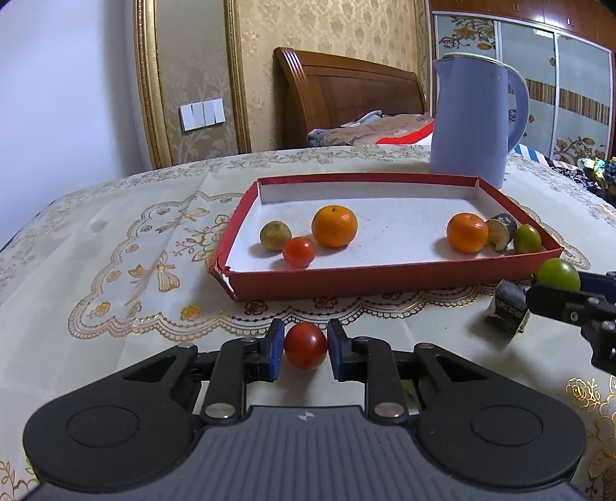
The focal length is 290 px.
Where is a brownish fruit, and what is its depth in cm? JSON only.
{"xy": [275, 235], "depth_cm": 25.7}
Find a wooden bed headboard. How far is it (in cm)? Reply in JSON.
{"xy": [347, 93], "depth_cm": 134.2}
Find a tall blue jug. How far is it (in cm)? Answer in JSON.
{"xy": [472, 116], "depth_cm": 36.4}
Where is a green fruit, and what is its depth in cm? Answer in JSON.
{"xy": [528, 239], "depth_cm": 22.7}
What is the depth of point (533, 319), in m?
0.17
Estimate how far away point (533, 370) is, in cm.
13.8
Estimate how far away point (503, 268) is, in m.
0.20
